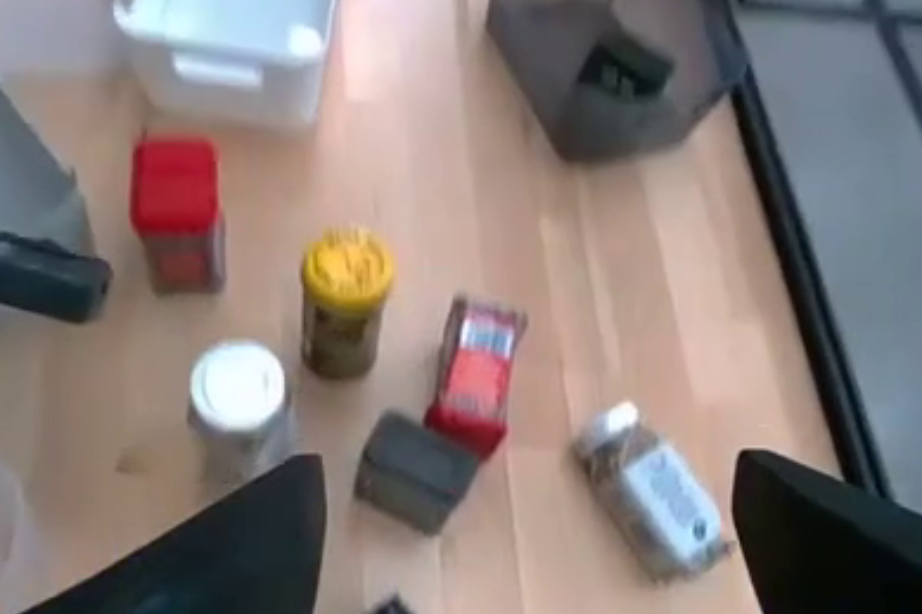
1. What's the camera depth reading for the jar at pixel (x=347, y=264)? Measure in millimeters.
413 mm
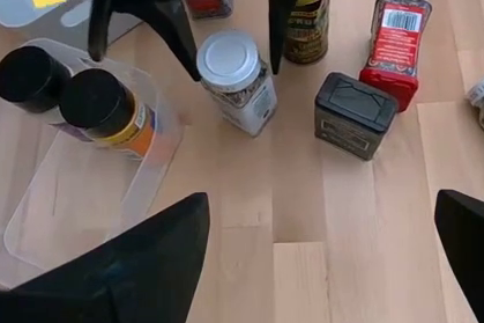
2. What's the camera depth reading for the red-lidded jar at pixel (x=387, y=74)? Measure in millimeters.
298 mm
